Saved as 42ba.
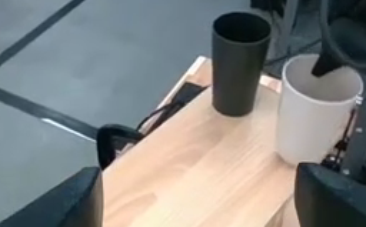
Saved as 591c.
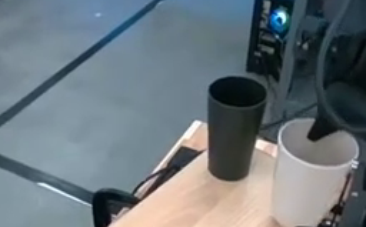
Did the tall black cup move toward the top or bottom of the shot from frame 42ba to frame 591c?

bottom

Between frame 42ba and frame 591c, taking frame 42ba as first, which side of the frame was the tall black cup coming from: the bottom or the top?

the top

